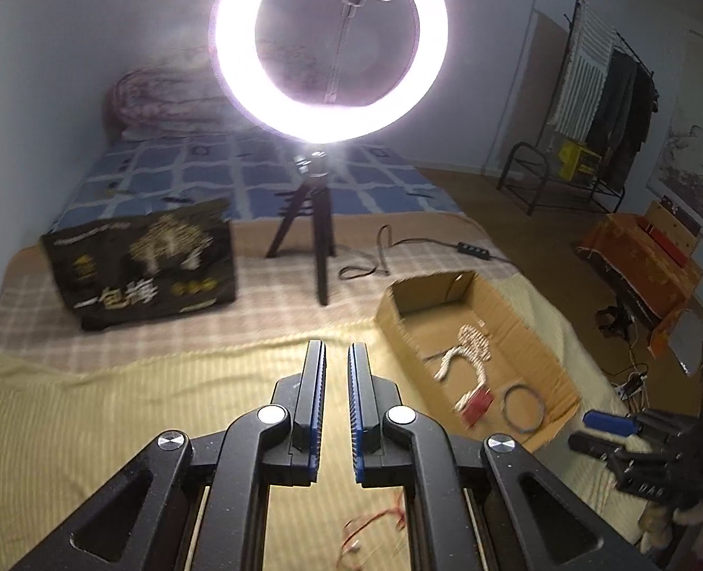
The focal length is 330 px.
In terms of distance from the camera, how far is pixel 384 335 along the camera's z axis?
41.3cm

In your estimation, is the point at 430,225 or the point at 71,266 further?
the point at 430,225

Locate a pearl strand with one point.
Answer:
[471, 353]

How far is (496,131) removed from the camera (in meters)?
1.92

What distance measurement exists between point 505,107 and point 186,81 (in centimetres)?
197.2

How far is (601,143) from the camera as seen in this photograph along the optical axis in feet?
5.68

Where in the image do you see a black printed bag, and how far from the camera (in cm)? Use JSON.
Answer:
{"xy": [144, 269], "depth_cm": 32.3}

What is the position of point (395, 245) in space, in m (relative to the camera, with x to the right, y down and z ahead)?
(0.080, -0.073, 0.591)

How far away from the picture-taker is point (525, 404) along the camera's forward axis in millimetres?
365

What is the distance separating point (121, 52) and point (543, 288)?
1926 millimetres

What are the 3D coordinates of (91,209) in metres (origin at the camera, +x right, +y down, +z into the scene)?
(-0.575, -0.162, 0.538)

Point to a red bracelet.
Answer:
[479, 406]

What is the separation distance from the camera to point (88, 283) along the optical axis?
289 mm

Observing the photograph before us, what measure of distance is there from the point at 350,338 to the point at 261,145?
2.484 ft

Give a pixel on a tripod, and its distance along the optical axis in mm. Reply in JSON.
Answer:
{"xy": [318, 232], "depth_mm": 421}

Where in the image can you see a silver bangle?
(524,407)

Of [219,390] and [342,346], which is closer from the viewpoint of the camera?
[219,390]

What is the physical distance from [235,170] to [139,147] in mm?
398

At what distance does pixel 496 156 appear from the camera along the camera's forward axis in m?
2.08

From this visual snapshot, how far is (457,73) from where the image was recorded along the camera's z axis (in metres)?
1.56

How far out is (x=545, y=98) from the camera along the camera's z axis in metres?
1.82

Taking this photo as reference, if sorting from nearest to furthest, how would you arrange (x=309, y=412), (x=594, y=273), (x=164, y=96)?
(x=309, y=412)
(x=164, y=96)
(x=594, y=273)

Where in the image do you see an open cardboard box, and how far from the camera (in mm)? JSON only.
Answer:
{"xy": [535, 348], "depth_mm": 383}
